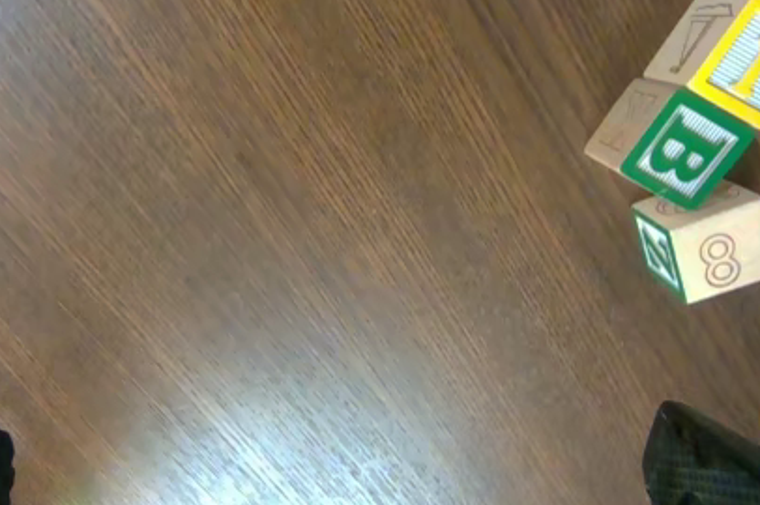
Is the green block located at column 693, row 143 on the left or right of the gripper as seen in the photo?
Right.

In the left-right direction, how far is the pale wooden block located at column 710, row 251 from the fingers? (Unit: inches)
5.2 inches right.

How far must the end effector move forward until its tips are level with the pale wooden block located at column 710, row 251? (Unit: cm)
10.5 centimeters.

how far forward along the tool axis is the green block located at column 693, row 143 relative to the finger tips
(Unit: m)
0.110 meters.

